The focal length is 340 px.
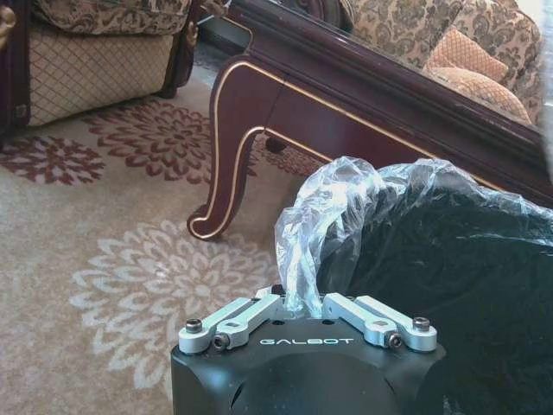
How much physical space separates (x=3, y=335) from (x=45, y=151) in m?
0.514

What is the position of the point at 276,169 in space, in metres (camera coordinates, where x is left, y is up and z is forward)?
(0.008, 0.163, 1.273)

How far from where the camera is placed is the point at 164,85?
132.1cm

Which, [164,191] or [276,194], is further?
[276,194]

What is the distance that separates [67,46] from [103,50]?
12.5cm

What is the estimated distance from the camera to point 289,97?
607 millimetres

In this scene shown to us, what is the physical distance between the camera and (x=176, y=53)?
1.272 meters

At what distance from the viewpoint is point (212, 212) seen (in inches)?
29.98

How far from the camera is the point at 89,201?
0.754m

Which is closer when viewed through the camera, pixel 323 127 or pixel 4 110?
pixel 323 127

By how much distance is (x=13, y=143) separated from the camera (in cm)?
80.9

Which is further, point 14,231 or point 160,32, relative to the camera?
point 160,32

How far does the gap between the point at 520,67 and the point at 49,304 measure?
8.293 feet

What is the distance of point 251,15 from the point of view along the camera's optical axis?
53.6cm

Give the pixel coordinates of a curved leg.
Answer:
(234, 165)

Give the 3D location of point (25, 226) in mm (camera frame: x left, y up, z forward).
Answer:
(476, -25, 636)

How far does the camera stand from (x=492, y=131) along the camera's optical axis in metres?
0.535

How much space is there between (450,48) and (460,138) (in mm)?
1743
